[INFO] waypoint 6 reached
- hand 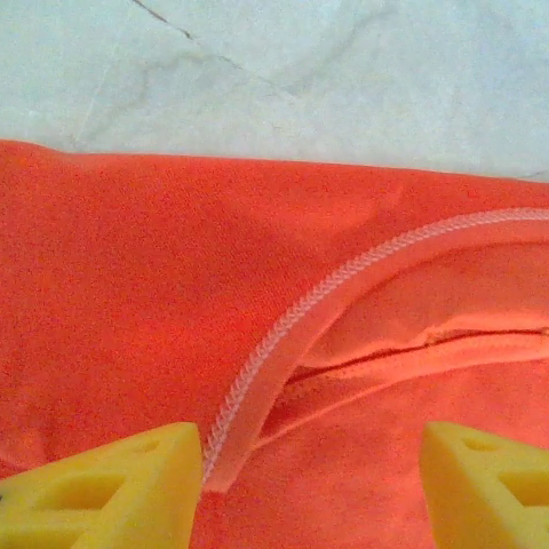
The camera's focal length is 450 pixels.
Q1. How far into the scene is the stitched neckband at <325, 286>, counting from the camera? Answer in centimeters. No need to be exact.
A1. 13 centimeters

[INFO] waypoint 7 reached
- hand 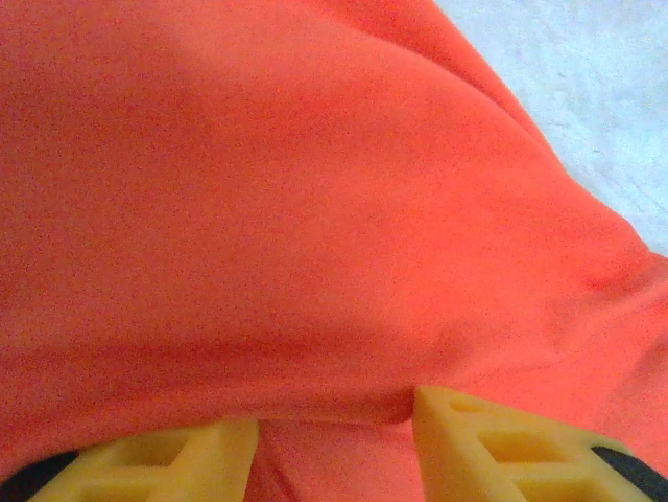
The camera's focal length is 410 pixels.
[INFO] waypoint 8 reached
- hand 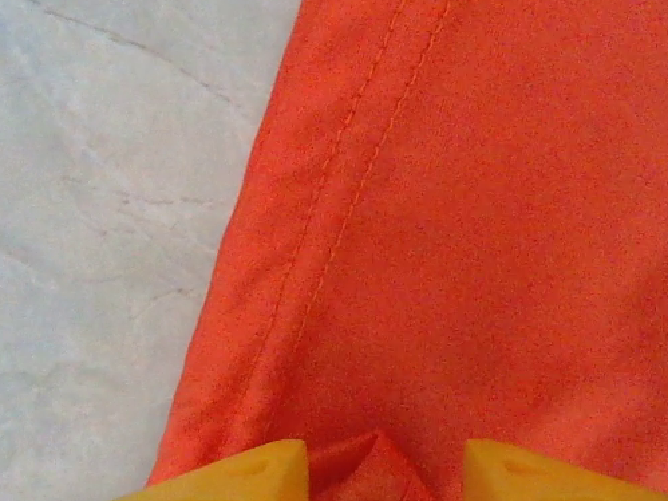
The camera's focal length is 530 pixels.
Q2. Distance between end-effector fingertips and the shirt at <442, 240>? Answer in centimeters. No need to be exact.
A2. 4 centimeters

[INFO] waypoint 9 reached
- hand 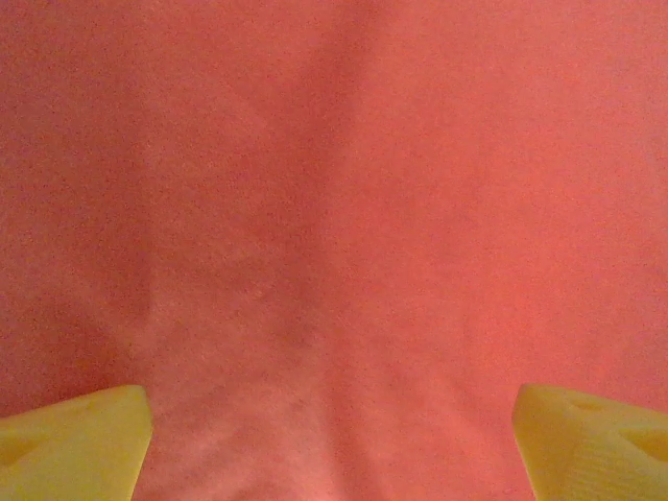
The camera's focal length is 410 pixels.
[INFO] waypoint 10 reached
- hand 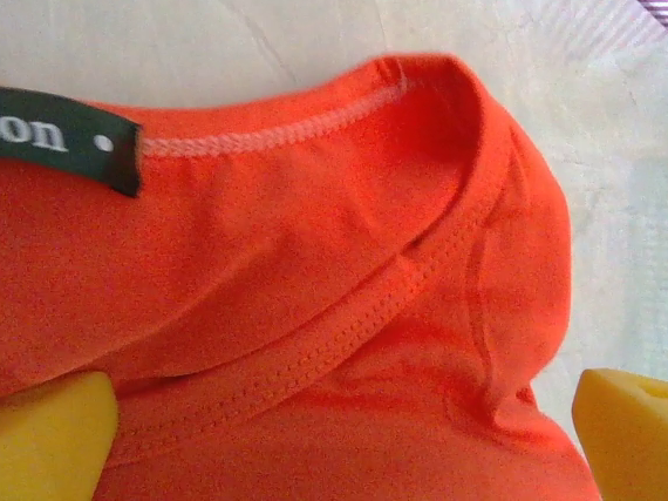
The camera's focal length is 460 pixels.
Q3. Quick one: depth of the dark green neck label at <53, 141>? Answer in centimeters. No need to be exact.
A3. 9 centimeters

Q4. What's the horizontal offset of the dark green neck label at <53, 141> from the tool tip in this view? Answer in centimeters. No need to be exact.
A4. 6 centimeters left

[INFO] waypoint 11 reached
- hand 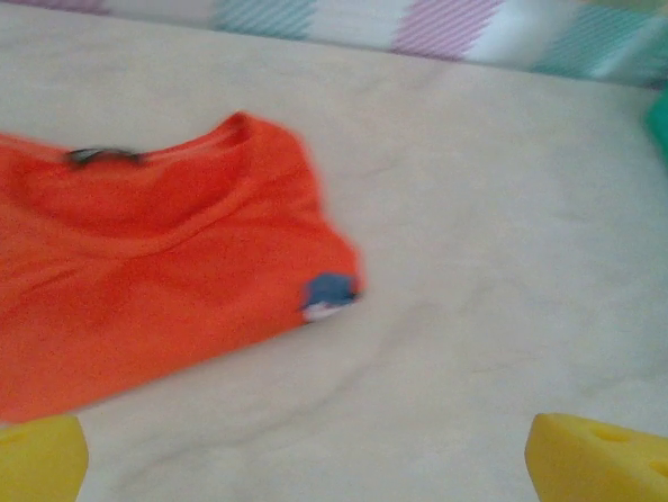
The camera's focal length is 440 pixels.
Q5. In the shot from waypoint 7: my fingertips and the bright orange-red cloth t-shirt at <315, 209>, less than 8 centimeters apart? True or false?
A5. true

